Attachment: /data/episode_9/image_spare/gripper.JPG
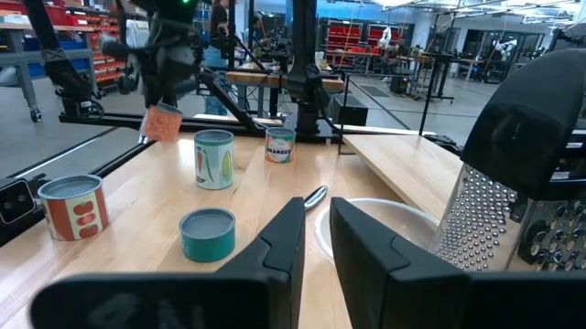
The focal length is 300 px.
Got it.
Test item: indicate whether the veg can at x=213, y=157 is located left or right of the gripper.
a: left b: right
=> a: left
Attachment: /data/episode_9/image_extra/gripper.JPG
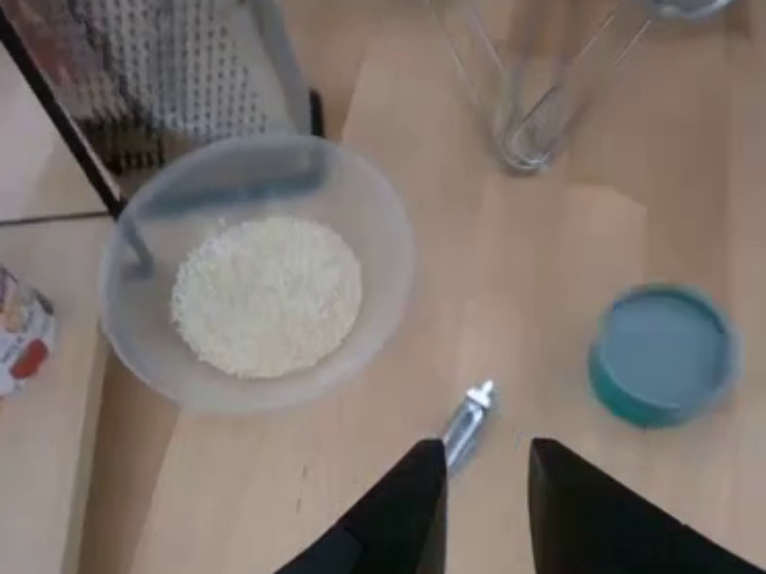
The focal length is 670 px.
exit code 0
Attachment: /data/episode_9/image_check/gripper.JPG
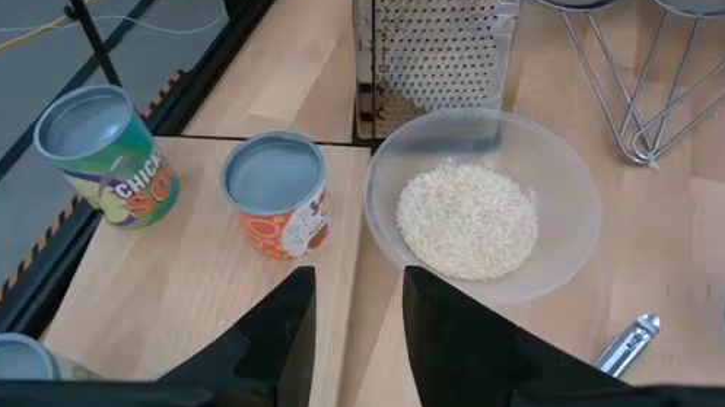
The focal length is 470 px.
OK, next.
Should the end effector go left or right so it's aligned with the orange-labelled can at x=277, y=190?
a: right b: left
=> b: left
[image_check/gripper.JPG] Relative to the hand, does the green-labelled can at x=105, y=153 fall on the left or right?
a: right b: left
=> b: left
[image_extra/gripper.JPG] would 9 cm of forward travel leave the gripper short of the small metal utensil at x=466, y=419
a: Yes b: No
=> a: Yes
